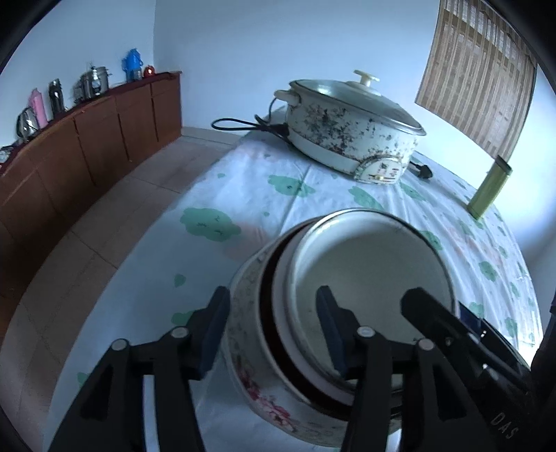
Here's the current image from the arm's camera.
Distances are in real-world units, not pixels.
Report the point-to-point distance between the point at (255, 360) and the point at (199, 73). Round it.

They're about 227 cm apart.

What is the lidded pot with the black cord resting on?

The lidded pot is on the table covered with a leaf-patterned cloth.

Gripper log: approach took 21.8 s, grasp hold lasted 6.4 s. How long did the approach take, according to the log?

21.8 s

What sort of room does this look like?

A kitchen or dining area

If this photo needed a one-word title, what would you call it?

Dishes

